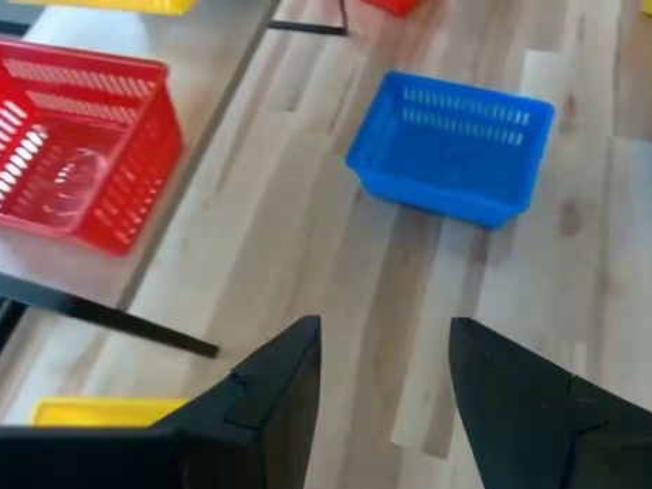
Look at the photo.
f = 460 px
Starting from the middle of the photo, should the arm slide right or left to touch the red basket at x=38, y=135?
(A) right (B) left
B
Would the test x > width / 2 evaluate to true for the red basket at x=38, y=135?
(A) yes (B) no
B
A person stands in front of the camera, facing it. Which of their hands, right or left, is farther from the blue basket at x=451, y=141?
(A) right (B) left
A
